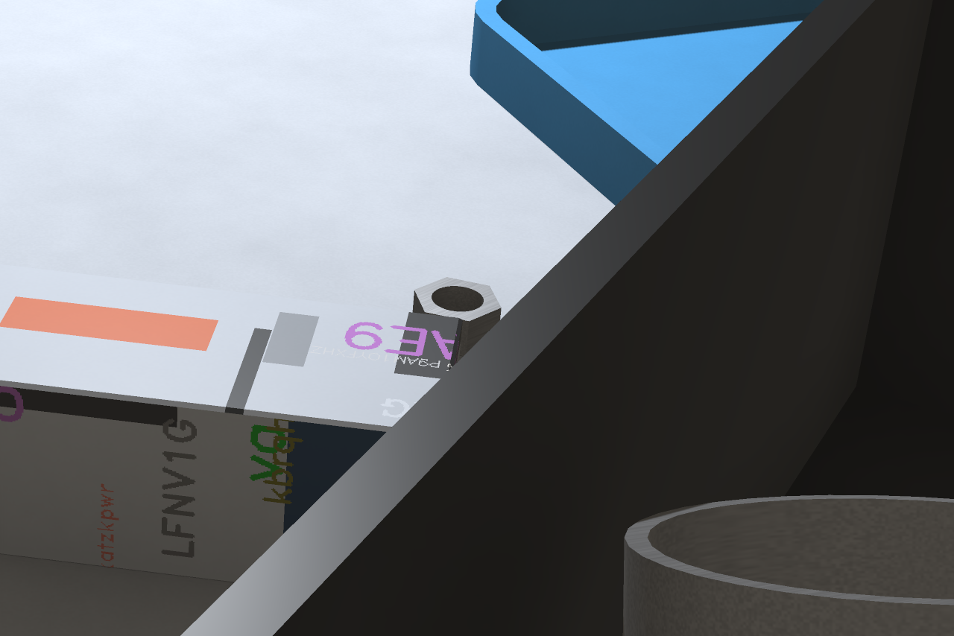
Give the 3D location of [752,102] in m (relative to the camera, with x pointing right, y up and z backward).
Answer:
(0.047, 0.037, -0.369)

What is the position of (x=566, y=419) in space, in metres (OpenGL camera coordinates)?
(0.013, -0.015, -0.309)

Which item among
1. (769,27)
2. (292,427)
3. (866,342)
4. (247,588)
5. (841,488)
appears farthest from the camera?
(769,27)

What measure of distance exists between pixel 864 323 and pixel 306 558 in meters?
0.286

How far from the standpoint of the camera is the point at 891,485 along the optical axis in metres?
0.484

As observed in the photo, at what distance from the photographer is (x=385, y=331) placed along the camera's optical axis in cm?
44.8

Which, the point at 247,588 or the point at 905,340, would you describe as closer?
the point at 247,588

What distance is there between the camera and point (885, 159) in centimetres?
47.4

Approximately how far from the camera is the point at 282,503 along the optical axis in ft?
1.397

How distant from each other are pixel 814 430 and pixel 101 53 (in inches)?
11.16

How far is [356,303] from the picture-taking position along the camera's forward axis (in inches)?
21.34

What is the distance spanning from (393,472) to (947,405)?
0.279 metres

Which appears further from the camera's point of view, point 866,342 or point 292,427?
point 866,342

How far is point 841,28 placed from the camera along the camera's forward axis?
40.3 cm

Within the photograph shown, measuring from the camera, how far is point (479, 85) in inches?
26.26

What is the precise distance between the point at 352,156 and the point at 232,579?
0.676 feet

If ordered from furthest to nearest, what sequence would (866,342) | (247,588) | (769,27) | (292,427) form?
(769,27) > (866,342) > (292,427) > (247,588)

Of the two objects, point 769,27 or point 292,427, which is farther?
point 769,27

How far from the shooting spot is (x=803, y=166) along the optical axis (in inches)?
15.84

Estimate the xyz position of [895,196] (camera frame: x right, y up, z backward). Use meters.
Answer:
(0.096, 0.028, -0.495)

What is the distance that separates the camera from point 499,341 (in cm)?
29.1

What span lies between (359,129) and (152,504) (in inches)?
8.89
